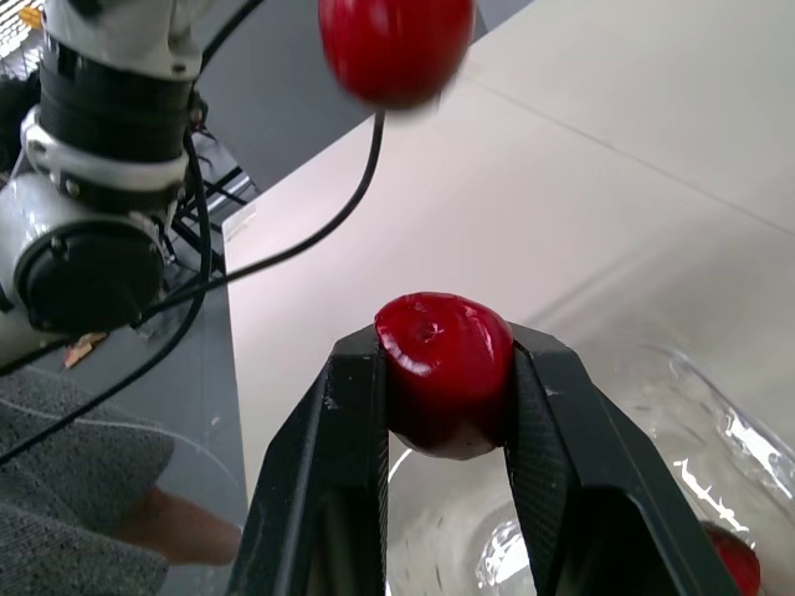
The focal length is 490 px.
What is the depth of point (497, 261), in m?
0.37
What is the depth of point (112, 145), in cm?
20.2
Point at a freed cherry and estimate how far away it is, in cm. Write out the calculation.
Pixel: (442, 374)
Opposite edges: (444, 293), (444, 457)
Size in the image = 457 − 293 = 164 px
Real size ≈ 2.8 cm
Distance from the camera = focal length × real size / size in the image = 490 × 2.8 / 164 = 8.4 cm
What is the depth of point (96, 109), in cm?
19.1
